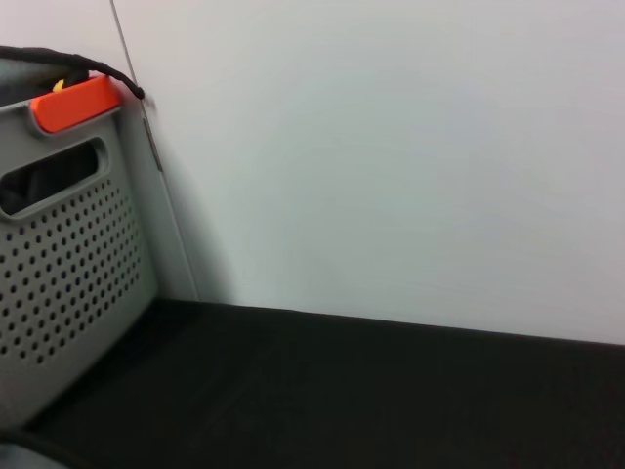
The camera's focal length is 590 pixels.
Question: Q: distance between point x=592, y=31 and point x=517, y=227, in centimetres? Just the number.
Answer: 12.4

Question: Could you work out the distance between point x=33, y=412 and point x=91, y=346, in centimetres? Just the number.
Answer: 6.4

Question: closer one? point x=507, y=411 / point x=91, y=346
Answer: point x=507, y=411

Question: Range to point x=517, y=227, in centimetres? Just the number.
Answer: 38.7

Question: In terms of depth, which comes first from the camera: point x=592, y=31 or point x=33, y=412?
Answer: point x=592, y=31

